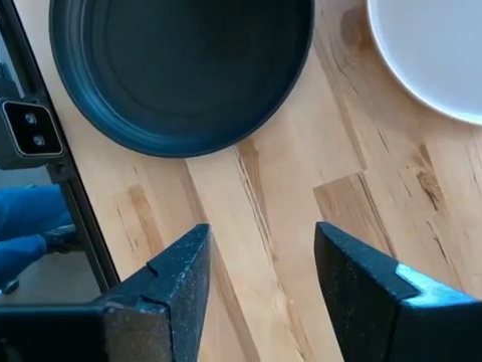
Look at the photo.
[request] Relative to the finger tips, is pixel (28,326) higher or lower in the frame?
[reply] lower
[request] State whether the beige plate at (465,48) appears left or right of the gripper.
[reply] right
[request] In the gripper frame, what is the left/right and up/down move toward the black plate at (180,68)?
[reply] 53 mm left; 48 mm up
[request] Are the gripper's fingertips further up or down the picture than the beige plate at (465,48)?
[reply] down
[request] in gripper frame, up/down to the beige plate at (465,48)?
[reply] 63 mm up
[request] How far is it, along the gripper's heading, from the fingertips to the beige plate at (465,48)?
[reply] 151 mm
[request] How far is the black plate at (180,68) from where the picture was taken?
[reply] 257 mm
